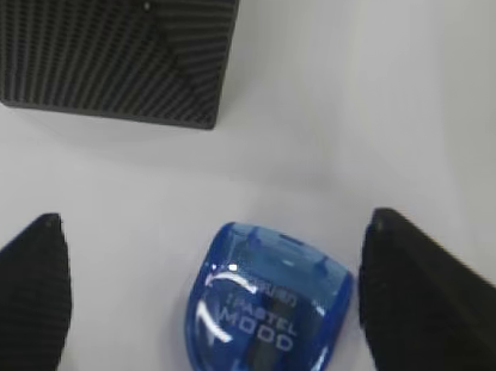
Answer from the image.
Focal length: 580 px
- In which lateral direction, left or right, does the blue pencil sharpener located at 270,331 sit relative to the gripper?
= right
